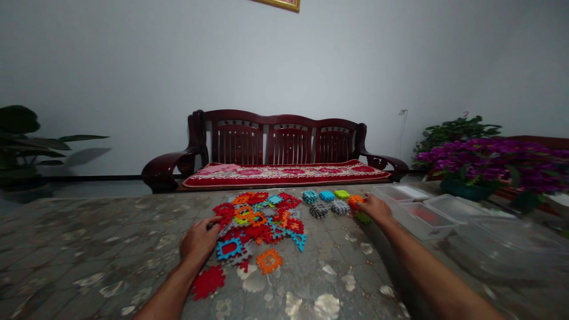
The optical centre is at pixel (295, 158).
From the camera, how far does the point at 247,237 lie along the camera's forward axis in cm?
38.2

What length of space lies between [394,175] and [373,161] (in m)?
0.309

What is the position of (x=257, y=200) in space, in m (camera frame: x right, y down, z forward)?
(-0.141, 0.206, 0.515)

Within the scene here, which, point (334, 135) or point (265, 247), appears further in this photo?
point (334, 135)

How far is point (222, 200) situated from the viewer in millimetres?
548

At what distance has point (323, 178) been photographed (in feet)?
3.467

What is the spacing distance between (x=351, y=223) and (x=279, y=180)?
58.7cm

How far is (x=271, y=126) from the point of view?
135.4 cm

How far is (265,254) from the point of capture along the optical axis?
34.4 cm

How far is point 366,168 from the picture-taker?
1.449 meters

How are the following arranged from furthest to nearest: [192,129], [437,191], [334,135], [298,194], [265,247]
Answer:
[334,135] > [192,129] > [437,191] > [298,194] > [265,247]

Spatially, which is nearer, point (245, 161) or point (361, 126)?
point (245, 161)

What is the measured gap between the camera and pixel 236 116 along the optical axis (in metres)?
1.276

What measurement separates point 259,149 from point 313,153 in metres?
0.574

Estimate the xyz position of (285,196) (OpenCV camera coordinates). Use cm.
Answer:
(-4.0, 21.1, 58.1)

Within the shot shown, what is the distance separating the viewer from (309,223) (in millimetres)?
459

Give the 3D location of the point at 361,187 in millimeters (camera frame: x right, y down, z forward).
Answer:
(353, 207, 751)

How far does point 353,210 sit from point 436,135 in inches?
87.44

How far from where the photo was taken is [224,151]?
1293mm

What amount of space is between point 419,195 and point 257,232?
2.149ft

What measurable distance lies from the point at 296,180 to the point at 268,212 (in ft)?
1.793

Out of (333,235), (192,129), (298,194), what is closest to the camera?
(333,235)

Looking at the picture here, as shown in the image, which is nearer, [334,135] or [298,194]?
[298,194]
